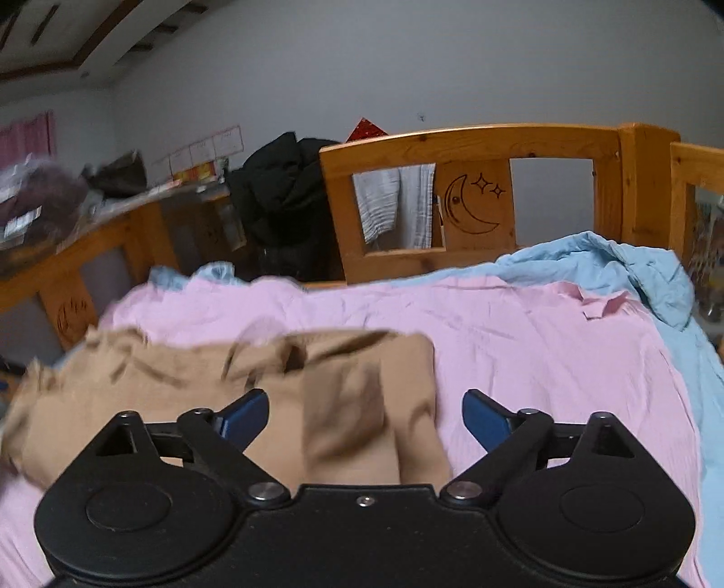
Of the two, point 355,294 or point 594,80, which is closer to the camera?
point 355,294

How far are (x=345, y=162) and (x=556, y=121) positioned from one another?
186.4 cm

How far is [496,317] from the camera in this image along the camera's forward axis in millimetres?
402

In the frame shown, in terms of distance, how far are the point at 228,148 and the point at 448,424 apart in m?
2.648

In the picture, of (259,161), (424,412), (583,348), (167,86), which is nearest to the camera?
(424,412)

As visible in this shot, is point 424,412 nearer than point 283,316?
Yes

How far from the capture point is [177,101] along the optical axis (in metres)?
2.110

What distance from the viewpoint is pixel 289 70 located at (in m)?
1.856

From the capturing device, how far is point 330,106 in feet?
6.353

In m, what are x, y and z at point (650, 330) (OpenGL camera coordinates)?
(0.334, -0.023, -0.292)

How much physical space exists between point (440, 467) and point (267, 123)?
248.9 centimetres

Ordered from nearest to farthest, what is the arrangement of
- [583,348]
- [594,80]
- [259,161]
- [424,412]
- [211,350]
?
[424,412]
[583,348]
[211,350]
[259,161]
[594,80]

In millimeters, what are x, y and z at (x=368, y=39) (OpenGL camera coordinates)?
(5, 1756, -1651)

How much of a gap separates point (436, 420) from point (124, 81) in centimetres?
384.5

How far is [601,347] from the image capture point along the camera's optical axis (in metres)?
0.309

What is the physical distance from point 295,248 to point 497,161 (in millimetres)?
606

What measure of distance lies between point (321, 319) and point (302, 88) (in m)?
2.129

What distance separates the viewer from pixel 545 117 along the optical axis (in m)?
1.615

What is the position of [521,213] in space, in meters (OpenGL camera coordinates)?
(0.959, 0.611, -1.887)

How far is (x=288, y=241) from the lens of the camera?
0.914m

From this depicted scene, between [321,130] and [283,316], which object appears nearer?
[283,316]

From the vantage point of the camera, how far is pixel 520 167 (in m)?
1.772

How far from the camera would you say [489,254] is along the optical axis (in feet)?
1.721
